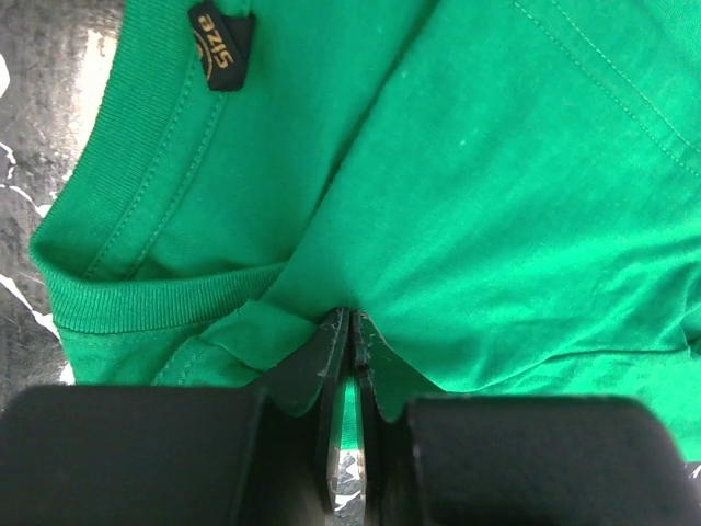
Tell me the distance from the viewpoint to the point at (176, 93).
=> 10.4cm.
What's the distance from my viewpoint to the point at (402, 99)?
=> 12.0cm.
Camera distance of the point at (606, 354)?
=> 18.8cm.
i need the depth for the point at (452, 137)
=> 12.9cm.
I'd like to know which is nearer the camera: the point at (254, 312) or the point at (152, 102).
=> The point at (152, 102).
what depth is the point at (110, 55) at
=> 9.8cm.
dist the point at (176, 93) to the point at (452, 137)?
=> 7.8cm.
